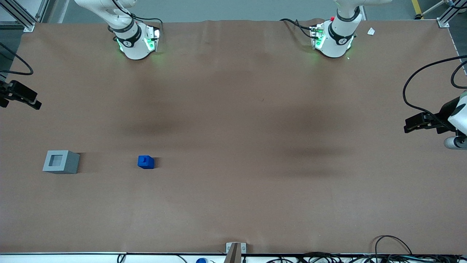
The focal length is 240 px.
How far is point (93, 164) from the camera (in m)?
1.096
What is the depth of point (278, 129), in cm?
114.0
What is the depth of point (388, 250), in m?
0.949
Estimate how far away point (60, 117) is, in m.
1.182
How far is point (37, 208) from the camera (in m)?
1.031
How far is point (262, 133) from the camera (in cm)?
113.2
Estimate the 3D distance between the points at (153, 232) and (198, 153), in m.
0.376
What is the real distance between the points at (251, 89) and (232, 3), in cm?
169.2
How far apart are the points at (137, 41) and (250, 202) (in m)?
0.949
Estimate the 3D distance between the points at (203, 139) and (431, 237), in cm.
102.2
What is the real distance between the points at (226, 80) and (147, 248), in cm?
83.7
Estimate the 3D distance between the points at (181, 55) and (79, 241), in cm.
98.2
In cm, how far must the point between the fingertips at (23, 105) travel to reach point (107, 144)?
49.7
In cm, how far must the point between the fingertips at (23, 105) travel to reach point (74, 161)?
50.2
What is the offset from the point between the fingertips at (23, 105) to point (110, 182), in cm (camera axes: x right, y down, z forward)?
2.5, 29.4, 41.4
